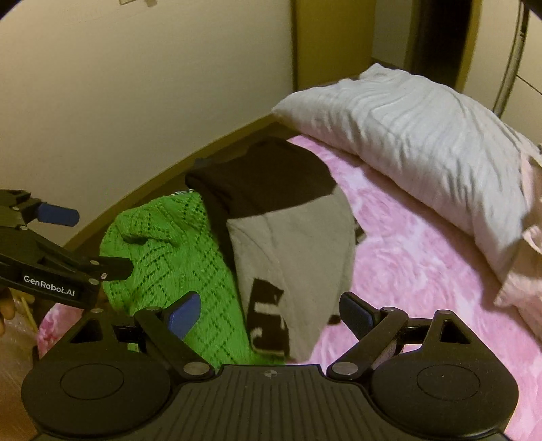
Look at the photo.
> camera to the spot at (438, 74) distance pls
164.9 cm
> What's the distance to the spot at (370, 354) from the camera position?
6.2 cm
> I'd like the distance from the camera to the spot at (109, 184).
109.7 cm
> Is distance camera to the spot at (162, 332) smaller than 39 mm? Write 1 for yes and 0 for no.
0
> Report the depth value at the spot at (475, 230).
34.7 cm
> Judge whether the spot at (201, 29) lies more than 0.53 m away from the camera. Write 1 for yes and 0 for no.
1
